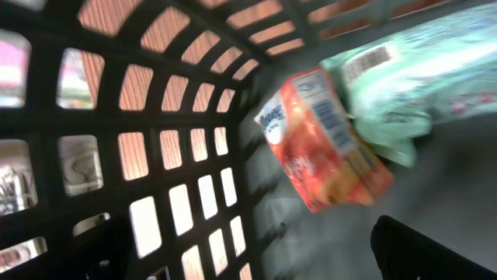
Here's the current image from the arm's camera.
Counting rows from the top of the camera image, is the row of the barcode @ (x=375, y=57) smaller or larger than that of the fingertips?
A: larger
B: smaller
B

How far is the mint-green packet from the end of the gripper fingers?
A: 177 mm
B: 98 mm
B

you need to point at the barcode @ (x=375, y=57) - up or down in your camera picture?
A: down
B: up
B

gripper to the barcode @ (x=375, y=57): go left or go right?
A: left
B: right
B

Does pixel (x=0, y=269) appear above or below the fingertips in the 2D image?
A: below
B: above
A

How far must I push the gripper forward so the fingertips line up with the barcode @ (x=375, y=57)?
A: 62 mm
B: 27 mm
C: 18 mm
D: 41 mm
A

